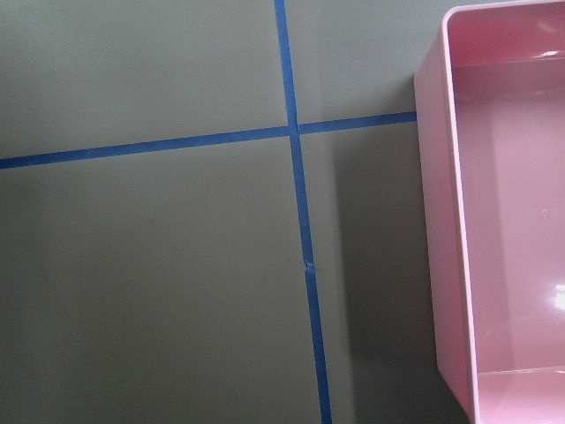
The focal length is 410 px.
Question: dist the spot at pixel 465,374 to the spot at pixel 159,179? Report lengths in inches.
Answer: 12.6

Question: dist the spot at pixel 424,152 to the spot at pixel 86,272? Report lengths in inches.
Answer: 13.7

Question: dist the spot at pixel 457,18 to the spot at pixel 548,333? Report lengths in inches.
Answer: 12.1

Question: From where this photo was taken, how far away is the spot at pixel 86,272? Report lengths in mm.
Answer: 409

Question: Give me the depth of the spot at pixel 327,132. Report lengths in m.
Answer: 0.406

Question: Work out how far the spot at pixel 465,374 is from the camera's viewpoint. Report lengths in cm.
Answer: 31.8

